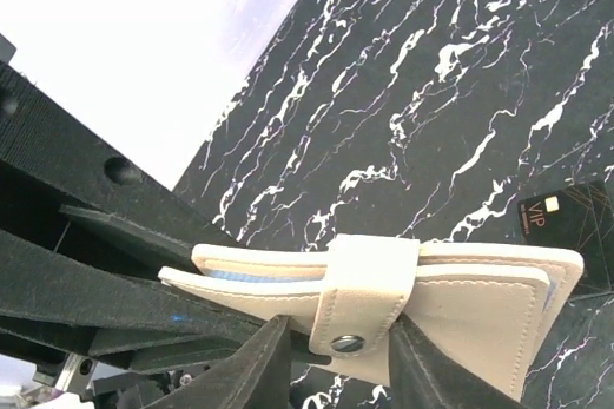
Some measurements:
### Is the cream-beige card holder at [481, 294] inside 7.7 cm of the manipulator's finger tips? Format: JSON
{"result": true}

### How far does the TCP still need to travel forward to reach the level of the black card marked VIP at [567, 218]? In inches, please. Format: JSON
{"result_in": 7.3}

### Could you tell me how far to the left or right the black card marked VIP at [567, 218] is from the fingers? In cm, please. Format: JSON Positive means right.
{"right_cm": 17.2}

